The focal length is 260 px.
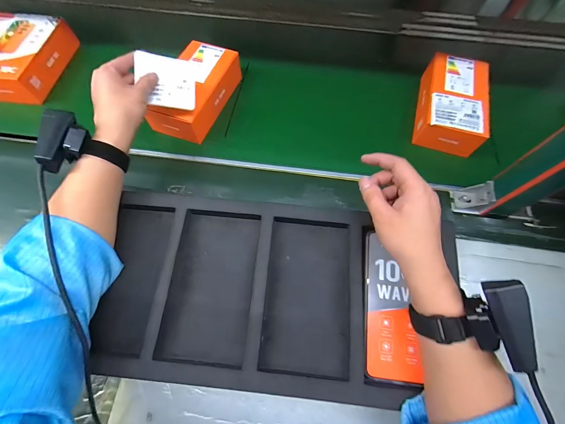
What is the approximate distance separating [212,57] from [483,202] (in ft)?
1.736

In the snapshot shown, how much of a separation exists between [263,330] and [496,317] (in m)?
0.232

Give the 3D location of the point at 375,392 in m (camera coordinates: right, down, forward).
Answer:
(0.098, 0.192, 0.280)

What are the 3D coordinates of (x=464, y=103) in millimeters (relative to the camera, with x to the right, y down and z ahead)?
(315, -188, 455)

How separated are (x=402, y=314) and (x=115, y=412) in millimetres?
375

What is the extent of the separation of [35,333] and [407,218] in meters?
0.354

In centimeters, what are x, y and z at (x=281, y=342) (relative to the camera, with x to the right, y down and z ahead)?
(-0.1, 15.4, 31.1)

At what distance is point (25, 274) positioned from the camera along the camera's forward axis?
246mm

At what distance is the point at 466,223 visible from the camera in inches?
16.87

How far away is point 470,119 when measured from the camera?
440 millimetres

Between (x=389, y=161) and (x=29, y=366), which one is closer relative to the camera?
(x=29, y=366)

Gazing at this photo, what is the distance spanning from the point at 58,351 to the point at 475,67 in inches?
29.35

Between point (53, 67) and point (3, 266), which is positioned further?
point (53, 67)

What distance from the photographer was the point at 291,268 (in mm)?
342

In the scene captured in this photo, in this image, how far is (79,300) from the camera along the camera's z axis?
0.271 metres

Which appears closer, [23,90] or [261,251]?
[261,251]

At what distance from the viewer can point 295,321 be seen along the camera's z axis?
0.318m

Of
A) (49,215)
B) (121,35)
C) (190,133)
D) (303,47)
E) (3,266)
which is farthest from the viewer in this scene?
(121,35)

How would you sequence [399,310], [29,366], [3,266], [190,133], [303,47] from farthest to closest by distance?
[303,47], [190,133], [399,310], [3,266], [29,366]

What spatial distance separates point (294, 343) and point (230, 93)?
0.454m

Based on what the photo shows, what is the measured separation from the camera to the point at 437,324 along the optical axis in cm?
24.9

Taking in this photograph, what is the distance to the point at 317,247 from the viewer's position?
348mm

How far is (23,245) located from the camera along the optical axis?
10.00 inches
